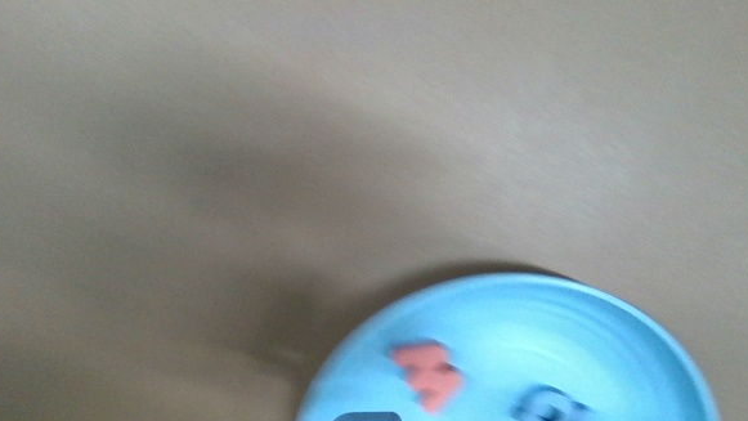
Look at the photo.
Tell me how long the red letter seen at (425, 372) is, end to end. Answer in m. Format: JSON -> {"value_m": 0.034}
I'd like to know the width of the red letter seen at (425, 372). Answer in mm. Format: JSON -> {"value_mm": 23}
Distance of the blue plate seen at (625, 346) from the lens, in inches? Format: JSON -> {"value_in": 9.1}
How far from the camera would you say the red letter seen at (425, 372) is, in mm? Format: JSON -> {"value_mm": 235}
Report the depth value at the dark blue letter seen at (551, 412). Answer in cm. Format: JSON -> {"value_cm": 24.3}
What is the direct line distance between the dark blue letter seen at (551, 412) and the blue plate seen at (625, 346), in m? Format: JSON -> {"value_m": 0.047}
